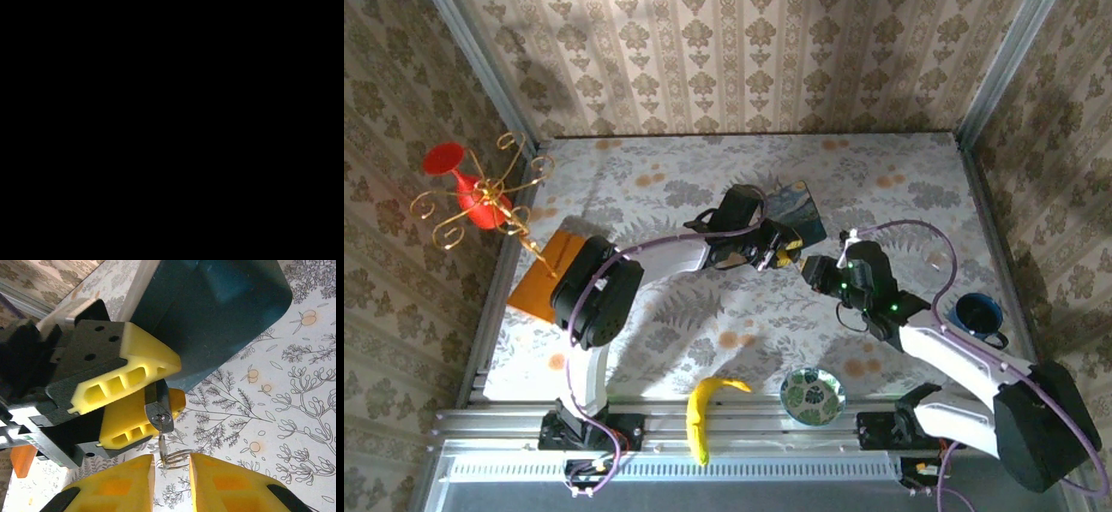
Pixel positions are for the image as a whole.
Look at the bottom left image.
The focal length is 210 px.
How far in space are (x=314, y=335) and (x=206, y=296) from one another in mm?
130

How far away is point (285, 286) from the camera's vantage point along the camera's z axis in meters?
0.10

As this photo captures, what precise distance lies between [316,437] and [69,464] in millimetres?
182

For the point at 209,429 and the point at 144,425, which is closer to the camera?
the point at 144,425

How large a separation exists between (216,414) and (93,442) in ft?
0.43

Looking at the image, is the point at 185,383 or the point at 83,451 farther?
the point at 185,383

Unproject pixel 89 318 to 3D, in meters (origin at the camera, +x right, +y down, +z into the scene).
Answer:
(-0.065, -0.055, 0.167)

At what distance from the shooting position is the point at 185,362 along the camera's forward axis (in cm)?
14.3

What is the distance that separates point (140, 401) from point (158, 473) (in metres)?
0.14

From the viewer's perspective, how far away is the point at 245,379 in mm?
206

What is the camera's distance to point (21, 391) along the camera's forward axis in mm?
99

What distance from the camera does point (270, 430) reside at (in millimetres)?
179

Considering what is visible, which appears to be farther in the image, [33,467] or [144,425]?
[33,467]

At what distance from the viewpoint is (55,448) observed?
12.0 cm

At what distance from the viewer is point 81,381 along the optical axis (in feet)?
0.32

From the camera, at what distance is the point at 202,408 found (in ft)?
0.75

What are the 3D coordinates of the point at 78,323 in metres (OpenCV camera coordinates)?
(-0.057, -0.039, 0.128)

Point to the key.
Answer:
[164, 448]

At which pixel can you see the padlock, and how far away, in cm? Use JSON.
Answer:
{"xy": [158, 409], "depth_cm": 11.2}
